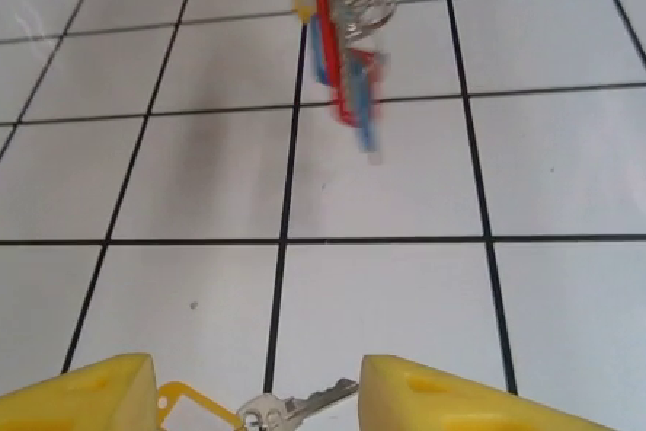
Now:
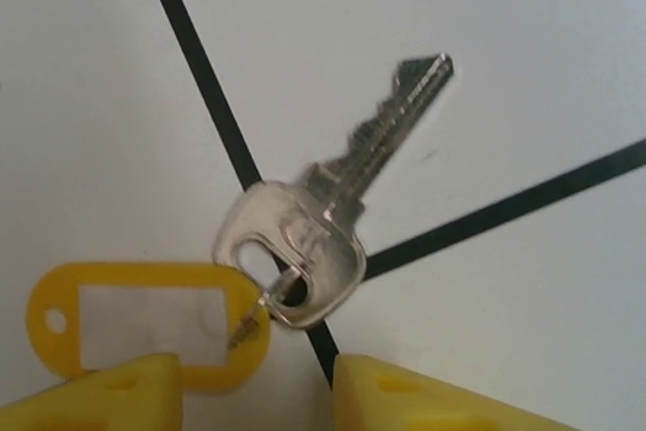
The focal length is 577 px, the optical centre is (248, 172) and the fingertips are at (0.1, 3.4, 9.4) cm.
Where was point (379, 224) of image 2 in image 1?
out of view
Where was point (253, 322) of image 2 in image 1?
out of view
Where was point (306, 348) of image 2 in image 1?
out of view
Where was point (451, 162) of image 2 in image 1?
[341, 423]
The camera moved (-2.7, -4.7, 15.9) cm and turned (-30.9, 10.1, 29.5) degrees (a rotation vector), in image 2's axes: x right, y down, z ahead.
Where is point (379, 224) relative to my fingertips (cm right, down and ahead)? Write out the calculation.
Same point in image 1: out of view, so can't triangulate
Estimated depth ≈ 9.9 cm
Right of the camera = (x - centre x) · depth / focal length = (379 - 248) · 9.9 / 577 = 2.2 cm
Down from the camera = (y - centre y) · depth / focal length = (224 - 172) · 9.9 / 577 = 0.9 cm
From the fingertips = (right, down, depth) - fingertips = (2.2, 0.9, 9.9) - (0.1, 3.4, 9.4) = (2.1, -2.5, 0.5) cm
Is that point where the fingertips would close? no
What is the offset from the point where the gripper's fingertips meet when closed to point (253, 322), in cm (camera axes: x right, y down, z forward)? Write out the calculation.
Same point in image 1: out of view, so can't triangulate
Estimated depth ≈ 10.3 cm
Right of the camera = (x - centre x) · depth / focal length = (253 - 248) · 10.3 / 577 = 0.1 cm
Down from the camera = (y - centre y) · depth / focal length = (322 - 172) · 10.3 / 577 = 2.7 cm
From the fingertips = (right, down, depth) - fingertips = (0.1, 2.7, 10.3) - (0.1, 3.4, 9.4) = (0.0, -0.7, 0.9) cm
Is that point where the fingertips would close? maybe
